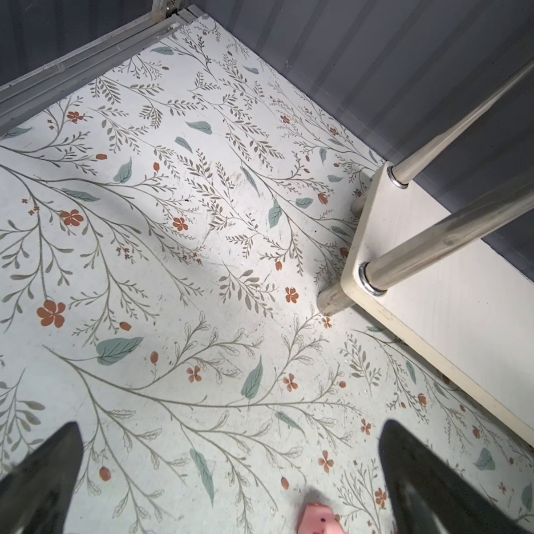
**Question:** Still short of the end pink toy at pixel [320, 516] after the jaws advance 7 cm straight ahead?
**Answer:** no

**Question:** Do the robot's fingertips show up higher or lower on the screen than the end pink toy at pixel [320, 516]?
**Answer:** higher

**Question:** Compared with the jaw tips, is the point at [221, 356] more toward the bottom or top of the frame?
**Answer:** top

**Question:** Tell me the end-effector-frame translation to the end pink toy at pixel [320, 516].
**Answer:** 6.4 cm to the right, 15.1 cm down and 5.2 cm forward

